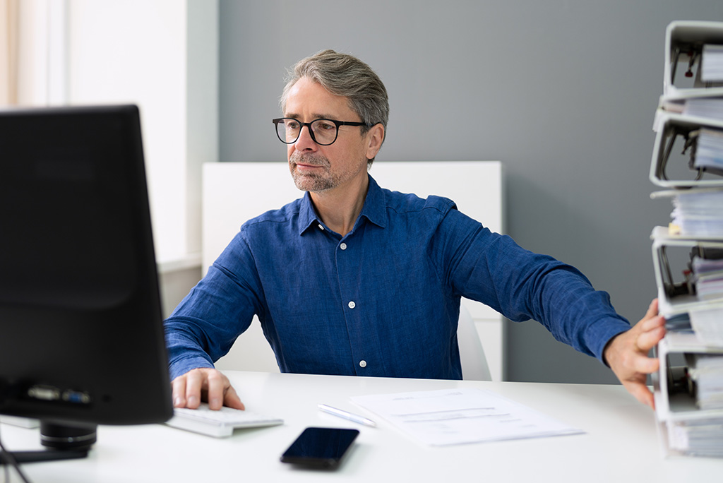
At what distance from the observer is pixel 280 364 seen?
1.69 meters

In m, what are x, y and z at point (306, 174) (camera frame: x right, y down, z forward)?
(-0.15, -0.18, 1.73)

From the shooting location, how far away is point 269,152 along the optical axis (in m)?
3.06

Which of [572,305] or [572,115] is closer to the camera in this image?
[572,305]

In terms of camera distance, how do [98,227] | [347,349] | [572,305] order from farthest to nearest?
[347,349] > [572,305] > [98,227]

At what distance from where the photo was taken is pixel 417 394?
119 cm

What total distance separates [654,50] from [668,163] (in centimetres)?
47

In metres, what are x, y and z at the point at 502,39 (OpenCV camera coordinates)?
(0.61, -0.87, 2.79)

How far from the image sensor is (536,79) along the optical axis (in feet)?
9.05

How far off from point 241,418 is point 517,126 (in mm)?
2123

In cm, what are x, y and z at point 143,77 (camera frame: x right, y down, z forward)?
(-100, -75, 295)

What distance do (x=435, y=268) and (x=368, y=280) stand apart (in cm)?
18

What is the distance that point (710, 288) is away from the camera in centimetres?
88

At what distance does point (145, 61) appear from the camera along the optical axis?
9.64 feet

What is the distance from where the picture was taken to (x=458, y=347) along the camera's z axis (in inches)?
68.0

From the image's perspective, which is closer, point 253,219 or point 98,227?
point 98,227

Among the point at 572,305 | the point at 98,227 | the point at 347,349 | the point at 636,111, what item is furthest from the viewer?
the point at 636,111

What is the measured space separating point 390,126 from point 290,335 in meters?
1.54

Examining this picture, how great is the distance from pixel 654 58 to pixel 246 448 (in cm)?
244

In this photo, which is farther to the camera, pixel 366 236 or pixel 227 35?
pixel 227 35

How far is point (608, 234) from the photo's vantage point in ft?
8.91

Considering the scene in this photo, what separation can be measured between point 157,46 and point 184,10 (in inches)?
8.5

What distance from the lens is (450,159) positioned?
113 inches
